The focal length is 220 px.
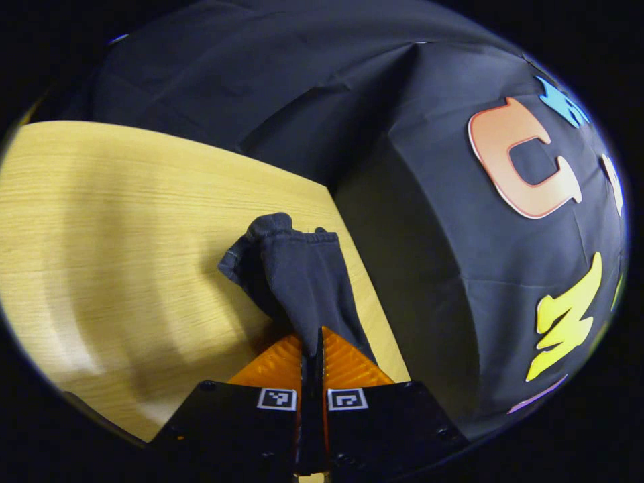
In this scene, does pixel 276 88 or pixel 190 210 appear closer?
pixel 190 210

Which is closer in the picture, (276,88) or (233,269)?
(233,269)

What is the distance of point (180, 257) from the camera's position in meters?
0.12

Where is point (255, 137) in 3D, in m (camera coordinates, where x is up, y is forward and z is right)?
(0.296, 0.458, -0.162)

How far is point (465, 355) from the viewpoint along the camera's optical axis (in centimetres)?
31.0

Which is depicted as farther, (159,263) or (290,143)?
(290,143)

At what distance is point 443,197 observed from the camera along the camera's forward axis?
1.088 feet

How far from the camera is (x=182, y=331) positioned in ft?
0.32

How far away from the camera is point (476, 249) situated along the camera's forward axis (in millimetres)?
309

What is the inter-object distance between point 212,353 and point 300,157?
484 millimetres

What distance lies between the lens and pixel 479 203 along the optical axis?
12.00 inches

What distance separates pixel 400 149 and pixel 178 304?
1.394 feet

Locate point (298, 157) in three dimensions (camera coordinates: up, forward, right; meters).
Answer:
(0.230, 0.478, -0.054)

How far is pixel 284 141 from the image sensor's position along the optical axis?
473 mm

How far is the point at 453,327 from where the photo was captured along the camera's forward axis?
1.072ft

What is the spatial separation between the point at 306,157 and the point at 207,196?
1.188 ft

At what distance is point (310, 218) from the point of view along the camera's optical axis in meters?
0.33

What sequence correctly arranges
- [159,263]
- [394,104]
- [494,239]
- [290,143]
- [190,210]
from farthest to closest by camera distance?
[290,143] > [394,104] > [494,239] > [190,210] > [159,263]

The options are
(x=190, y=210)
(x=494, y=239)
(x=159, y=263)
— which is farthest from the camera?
(x=494, y=239)

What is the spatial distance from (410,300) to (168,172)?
43.1 centimetres

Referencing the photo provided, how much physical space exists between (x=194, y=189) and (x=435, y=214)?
1.171ft

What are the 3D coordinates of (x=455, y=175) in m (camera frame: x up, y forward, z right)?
(0.138, 0.320, 0.245)

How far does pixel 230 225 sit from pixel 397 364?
0.43 m
